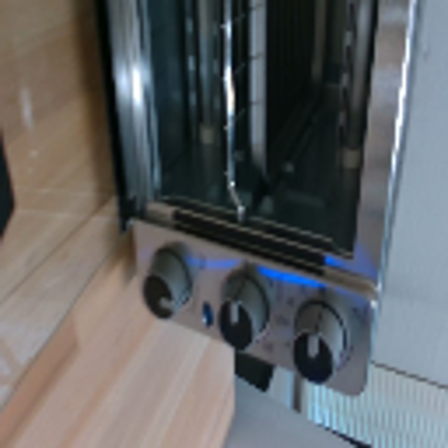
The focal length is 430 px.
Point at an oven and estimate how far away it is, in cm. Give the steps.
Location: (267, 232)
Edge pixels: (120, 197), (390, 197)
Apparent span = 390 - 120 = 270 px
Real span ~ 20.3 cm
Distance = focal length * real span / apparent span = 430 * 20.3 / 270 = 32.3 cm
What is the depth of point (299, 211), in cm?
33.9
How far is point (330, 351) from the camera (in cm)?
29.3
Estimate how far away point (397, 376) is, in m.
0.998
